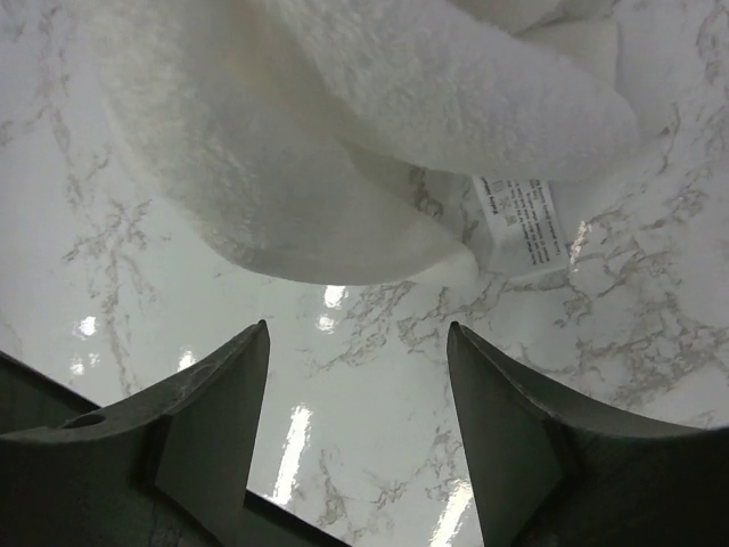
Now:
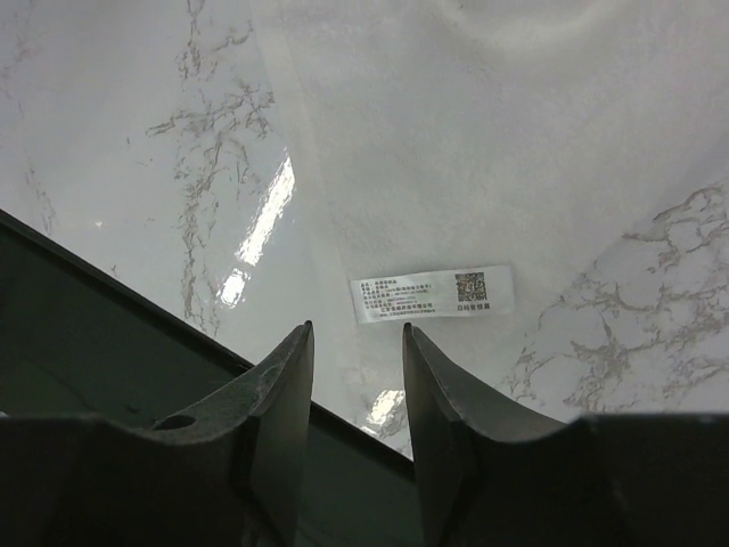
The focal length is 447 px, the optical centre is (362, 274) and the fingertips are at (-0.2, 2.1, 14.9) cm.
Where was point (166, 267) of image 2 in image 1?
[105, 377]
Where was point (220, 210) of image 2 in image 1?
[131, 320]
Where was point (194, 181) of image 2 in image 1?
[105, 298]
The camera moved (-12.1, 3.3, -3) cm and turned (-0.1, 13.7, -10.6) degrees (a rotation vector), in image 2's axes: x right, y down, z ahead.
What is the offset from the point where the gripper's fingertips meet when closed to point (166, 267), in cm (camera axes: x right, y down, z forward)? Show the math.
Same point in image 1: (105, 377)
Lens distortion: small
With the camera's turn undone = (105, 377) rotated by (0.1, -13.7, 10.6) degrees = (-82, 327)
Disparity in x = -82 − 166 = -248 px
Pixels from centre = -82 − 362 = -444 px
Depth = (focal length × move right − pixels from centre × move ahead) ÷ disparity = (447 × (-12.1) − (-444) × (-3)) ÷ (-248) = (-5408.7 − 1332) ÷ (-248) = -6740.7 ÷ (-248) = 27.2 cm
Right of the camera = (x − centre x) × depth ÷ focal length = (166 − 362) × 27.2 ÷ 447 = -11.9 cm
Down from the camera = (y − centre y) × depth ÷ focal length = (267 − 274) × 27.2 ÷ 447 = -0.4 cm
From the fingertips = (right, down, depth) − fingertips = (-11.9, -0.4, 27.2) − (-0.2, 2.1, 14.9) = (-11.7, -2.5, 12.3) cm
Between the fingers? no
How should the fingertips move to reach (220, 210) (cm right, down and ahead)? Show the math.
Same point in image 1: (131, 320)
Lens distortion: small
With the camera's turn undone = (131, 320) rotated by (0.1, -13.7, 10.6) degrees = (-32, 265)
Disparity in x = -32 − 220 = -252 px
Pixels from centre = -32 − 362 = -394 px
Depth = (focal length × move right − pixels from centre × move ahead) ÷ disparity = (447 × (-12.1) − (-394) × (-3)) ÷ (-252) = (-5408.7 − 1182) ÷ (-252) = -6590.7 ÷ (-252) = 26.2 cm
Right of the camera = (x − centre x) × depth ÷ focal length = (220 − 362) × 26.2 ÷ 447 = -8.3 cm
Down from the camera = (y − centre y) × depth ÷ focal length = (210 − 274) × 26.2 ÷ 447 = -3.8 cm
From the fingertips = (right, down, depth) − fingertips = (-8.3, -3.8, 26.2) − (-0.2, 2.1, 14.9) = (-8.1, -5.9, 11.3) cm
Between the fingers? no
